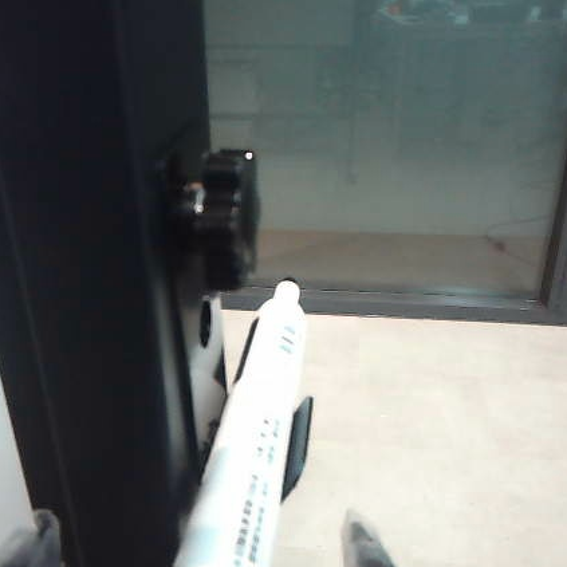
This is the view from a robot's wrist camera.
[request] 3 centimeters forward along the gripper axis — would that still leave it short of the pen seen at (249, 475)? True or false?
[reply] False
